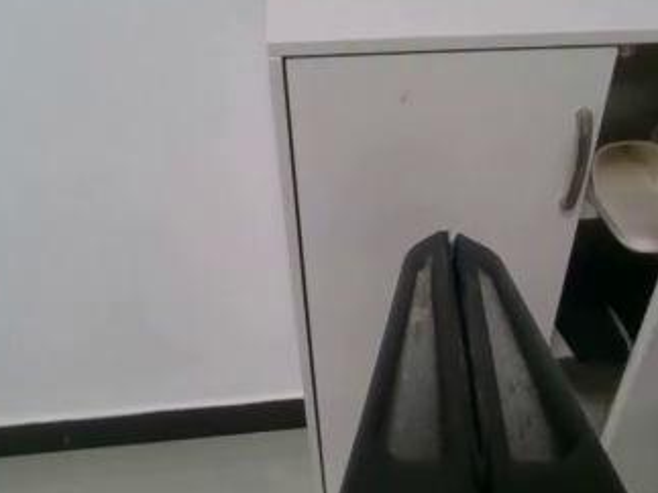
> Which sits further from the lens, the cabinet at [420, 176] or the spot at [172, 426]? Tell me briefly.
The spot at [172, 426] is deeper.
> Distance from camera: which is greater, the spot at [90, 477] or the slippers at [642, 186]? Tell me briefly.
The spot at [90, 477], it's more distant.
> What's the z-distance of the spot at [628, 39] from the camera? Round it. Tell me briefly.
Close to 0.44 meters.
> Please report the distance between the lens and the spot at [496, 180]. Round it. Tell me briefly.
Depth: 0.51 meters.
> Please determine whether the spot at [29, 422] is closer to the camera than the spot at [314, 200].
Nope
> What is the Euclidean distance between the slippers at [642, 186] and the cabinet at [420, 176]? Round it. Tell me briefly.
approx 0.27 meters
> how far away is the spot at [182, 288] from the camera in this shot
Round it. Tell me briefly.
That's 0.89 meters.
